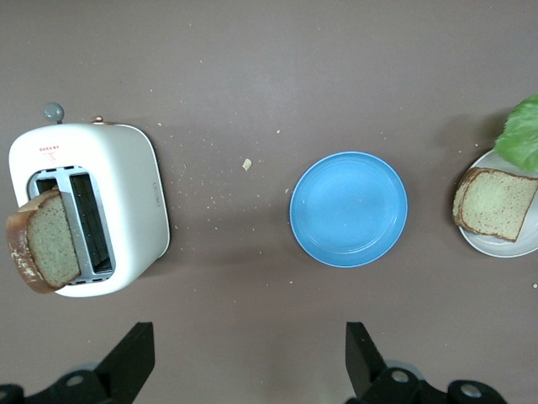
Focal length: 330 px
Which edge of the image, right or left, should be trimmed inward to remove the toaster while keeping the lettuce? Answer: left
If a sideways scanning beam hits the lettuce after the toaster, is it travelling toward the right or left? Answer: right
